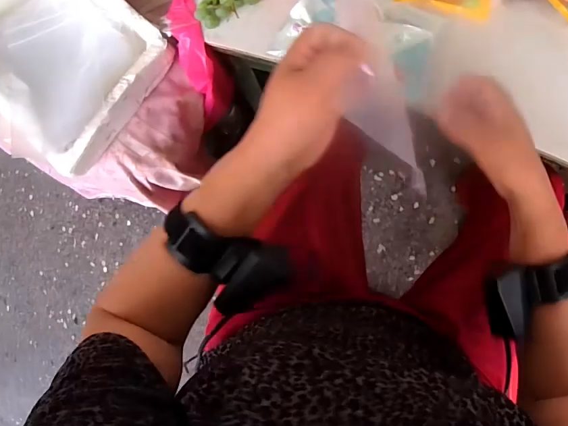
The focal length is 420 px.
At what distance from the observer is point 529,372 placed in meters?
0.298

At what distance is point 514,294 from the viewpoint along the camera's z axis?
285mm

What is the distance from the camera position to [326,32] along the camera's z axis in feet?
0.850

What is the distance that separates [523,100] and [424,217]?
1.586 ft

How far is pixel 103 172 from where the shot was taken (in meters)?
0.525

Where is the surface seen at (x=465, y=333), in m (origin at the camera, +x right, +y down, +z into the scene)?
(0.199, 0.138, 0.419)

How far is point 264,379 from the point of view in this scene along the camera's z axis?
0.235 m

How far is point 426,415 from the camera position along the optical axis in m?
0.226

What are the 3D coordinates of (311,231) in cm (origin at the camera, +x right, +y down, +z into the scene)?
(3.0, 2.0, 45.2)

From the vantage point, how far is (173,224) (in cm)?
29.5

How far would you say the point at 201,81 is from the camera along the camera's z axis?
0.483 m

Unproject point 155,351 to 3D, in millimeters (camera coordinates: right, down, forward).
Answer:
(-102, 105, 297)

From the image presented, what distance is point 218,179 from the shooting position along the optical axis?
0.282 m
